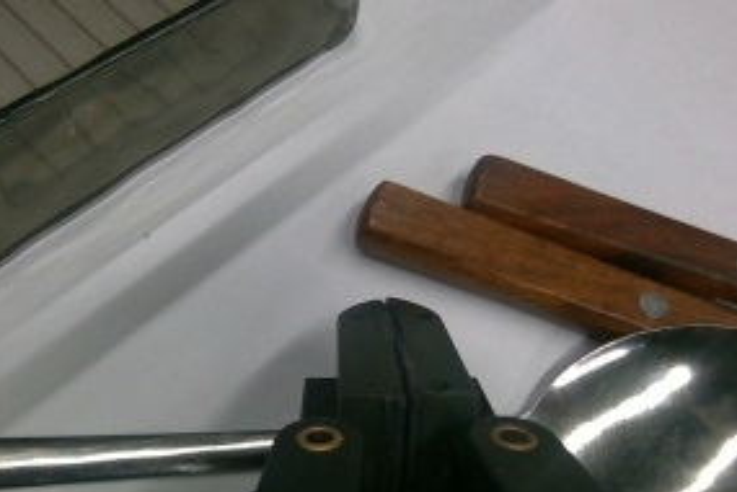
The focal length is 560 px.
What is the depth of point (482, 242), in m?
0.115
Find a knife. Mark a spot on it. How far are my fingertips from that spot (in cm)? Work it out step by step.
Where the fingertips would meet: pixel (384, 342), depth ≈ 11.2 cm
Knife: pixel (420, 231), depth ≈ 11.5 cm
Ahead = object depth − fingertip depth = 11.5 − 11.2 = 0.3 cm
Right of the fingertips ≈ 0.8 cm
Down from the fingertips ≈ -2.3 cm
Straight-line distance = √(ahead² + right² + down²) = √(0.3² + 0.8² + (-2.3)²) = 2.5 cm
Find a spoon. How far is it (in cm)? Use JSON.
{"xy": [694, 413], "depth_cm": 10.2}
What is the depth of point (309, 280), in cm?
12.1
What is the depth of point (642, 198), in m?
0.136
